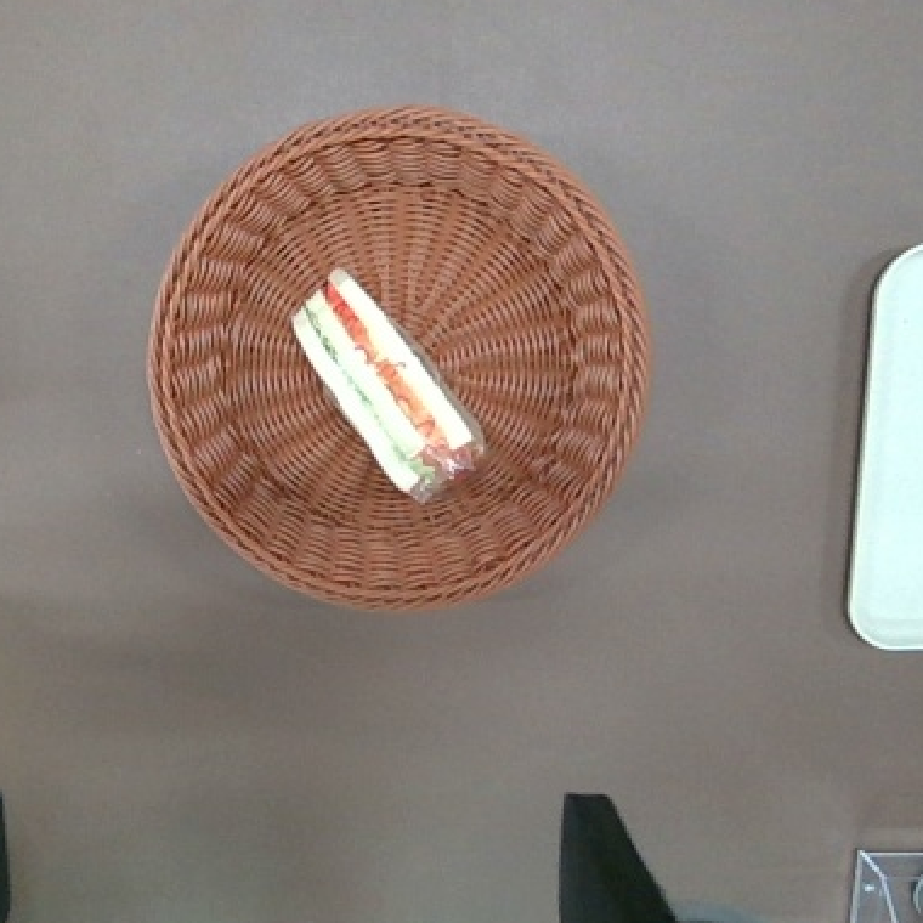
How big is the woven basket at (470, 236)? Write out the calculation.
True span ≈ 29.2 cm
Edges: (228, 542), (569, 176)
Span in pixels = √((569 − 228)² + (542 − 176)²) = 500 px
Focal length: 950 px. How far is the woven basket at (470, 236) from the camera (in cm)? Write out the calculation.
Depth = focal length × true span ÷ span in pixels = 950 × 29.2 ÷ 500 = 55.5 cm
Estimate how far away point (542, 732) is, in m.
0.66
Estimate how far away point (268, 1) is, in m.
0.56
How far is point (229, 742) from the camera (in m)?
0.67
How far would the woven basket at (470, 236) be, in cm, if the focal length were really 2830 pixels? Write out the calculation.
Depth = focal length × true span ÷ span in pixels = 2830 × 29.2 ÷ 500 = 165.3 cm
